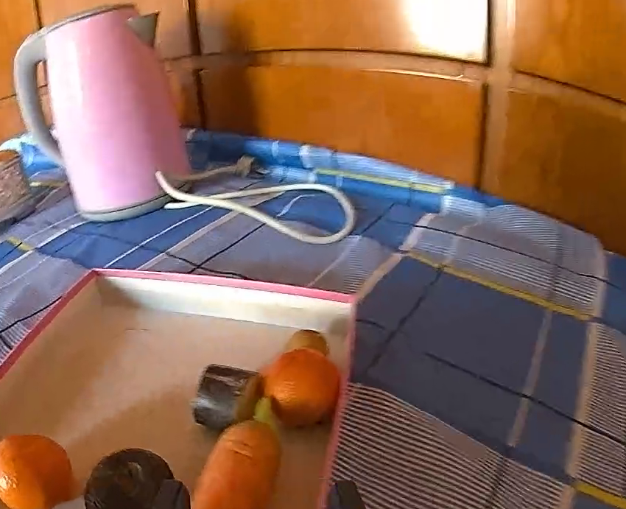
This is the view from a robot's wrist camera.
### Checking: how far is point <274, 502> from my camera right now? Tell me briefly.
Point <274, 502> appears at a camera distance of 0.174 metres.

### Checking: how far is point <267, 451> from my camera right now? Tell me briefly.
Point <267, 451> appears at a camera distance of 0.173 metres.

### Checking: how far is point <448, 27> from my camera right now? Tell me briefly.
Point <448, 27> appears at a camera distance of 0.421 metres.

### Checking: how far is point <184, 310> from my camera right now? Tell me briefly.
Point <184, 310> appears at a camera distance of 0.297 metres.

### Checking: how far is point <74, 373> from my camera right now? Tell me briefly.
Point <74, 373> appears at a camera distance of 0.244 metres.

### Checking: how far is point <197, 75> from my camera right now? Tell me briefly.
Point <197, 75> appears at a camera distance of 0.592 metres.

